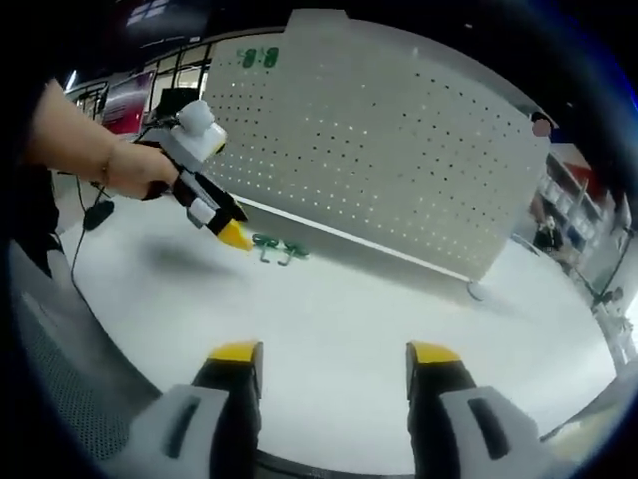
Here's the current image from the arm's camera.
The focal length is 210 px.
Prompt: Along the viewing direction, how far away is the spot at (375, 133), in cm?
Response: 30.4 centimetres

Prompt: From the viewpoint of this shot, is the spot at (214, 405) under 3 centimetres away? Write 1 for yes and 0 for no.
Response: 0

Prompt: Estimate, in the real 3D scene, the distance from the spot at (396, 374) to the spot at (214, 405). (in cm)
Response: 21.5 centimetres

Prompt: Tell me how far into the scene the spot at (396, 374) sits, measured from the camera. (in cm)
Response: 19.5 centimetres

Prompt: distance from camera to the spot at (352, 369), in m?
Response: 0.196 metres

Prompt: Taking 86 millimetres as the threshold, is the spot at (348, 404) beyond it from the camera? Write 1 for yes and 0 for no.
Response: 1

